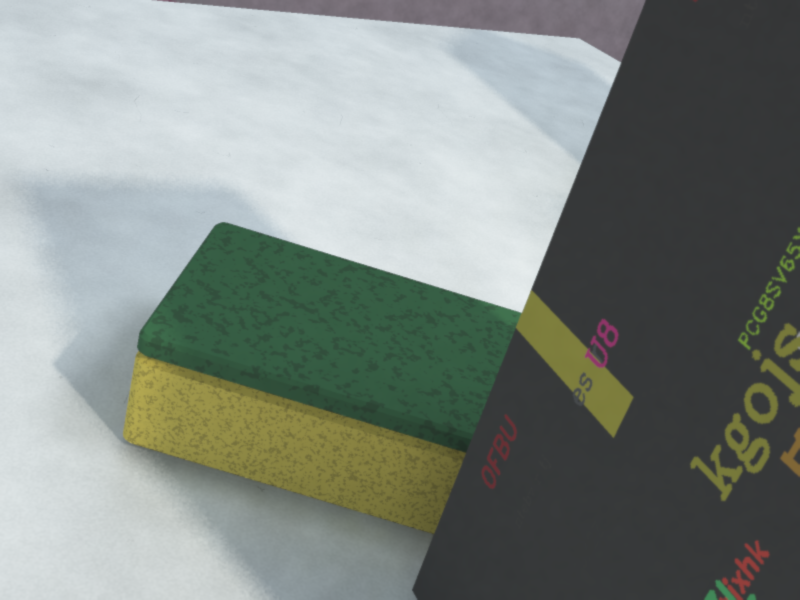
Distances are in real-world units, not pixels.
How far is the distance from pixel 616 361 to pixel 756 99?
0.050m

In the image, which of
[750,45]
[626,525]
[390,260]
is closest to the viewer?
[750,45]

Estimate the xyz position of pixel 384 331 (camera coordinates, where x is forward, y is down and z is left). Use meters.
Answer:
(0.260, 0.008, 0.004)

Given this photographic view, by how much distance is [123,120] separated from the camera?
412 mm

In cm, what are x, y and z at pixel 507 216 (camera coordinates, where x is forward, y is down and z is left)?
(43.6, -3.7, -4.8)

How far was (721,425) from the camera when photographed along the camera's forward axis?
0.149 metres

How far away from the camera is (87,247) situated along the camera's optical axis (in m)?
0.321

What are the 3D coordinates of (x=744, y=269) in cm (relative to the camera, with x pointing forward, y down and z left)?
(14.5, -0.5, -5.1)

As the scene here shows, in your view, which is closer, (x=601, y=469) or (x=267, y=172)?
(x=601, y=469)

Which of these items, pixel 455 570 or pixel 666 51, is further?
pixel 455 570

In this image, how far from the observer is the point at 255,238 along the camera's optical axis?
0.284 metres

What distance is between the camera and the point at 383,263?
36.7 cm

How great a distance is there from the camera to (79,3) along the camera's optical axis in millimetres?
523

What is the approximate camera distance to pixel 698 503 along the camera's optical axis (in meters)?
0.153

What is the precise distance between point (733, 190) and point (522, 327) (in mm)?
57

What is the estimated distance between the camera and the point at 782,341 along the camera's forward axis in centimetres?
13.9

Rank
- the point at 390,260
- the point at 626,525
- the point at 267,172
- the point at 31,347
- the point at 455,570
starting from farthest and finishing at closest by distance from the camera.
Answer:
1. the point at 267,172
2. the point at 390,260
3. the point at 31,347
4. the point at 455,570
5. the point at 626,525

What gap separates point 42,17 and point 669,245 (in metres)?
0.422

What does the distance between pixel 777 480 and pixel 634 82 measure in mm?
68

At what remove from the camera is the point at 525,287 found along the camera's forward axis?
1.253ft

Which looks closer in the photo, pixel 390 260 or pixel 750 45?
pixel 750 45

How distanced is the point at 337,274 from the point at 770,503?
160mm

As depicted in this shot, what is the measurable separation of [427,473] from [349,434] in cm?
2.2
